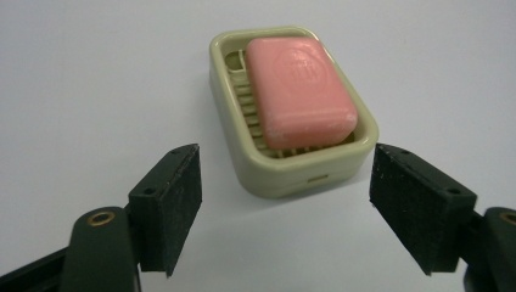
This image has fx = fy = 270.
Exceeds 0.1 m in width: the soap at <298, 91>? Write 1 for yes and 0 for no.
0
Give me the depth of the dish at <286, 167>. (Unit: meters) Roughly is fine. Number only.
0.14
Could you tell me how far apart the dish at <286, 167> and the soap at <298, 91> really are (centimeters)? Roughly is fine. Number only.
4
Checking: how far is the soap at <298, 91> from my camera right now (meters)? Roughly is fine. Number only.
0.15
